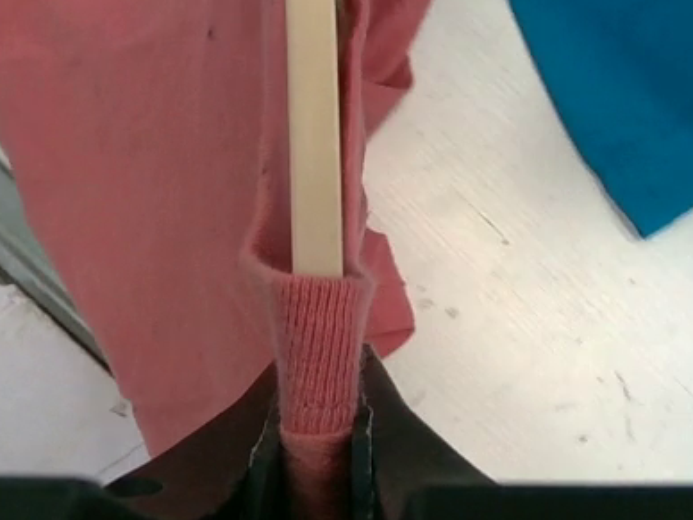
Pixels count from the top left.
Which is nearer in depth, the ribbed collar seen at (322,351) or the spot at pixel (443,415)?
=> the ribbed collar seen at (322,351)
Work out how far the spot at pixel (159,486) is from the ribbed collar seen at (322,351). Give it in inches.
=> 1.1 in
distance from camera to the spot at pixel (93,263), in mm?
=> 328 mm
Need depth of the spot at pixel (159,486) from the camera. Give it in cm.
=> 7.4 cm
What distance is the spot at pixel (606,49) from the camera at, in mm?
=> 378 mm
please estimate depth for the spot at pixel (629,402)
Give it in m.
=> 0.377 m
